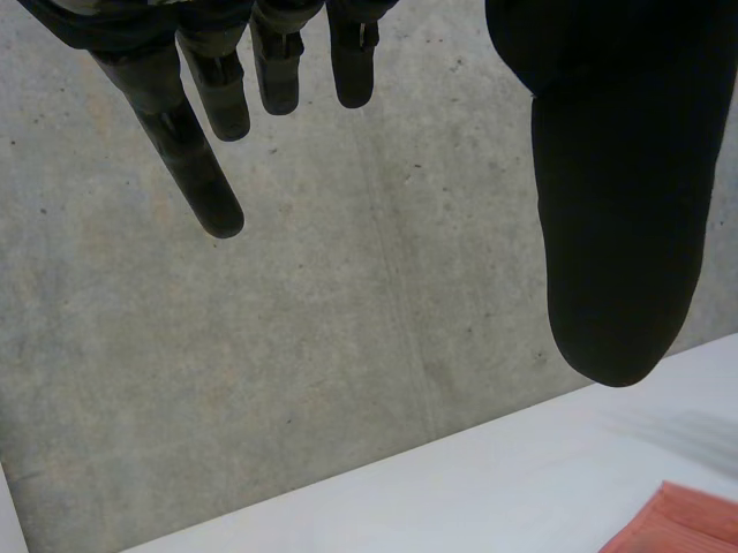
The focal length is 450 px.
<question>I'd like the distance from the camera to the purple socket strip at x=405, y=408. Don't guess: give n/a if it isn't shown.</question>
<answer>n/a</answer>
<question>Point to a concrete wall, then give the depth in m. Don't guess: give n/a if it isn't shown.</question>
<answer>x=290, y=347, 0.660 meters</answer>
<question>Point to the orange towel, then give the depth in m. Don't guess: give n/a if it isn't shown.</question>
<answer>x=686, y=524, 0.400 meters</answer>
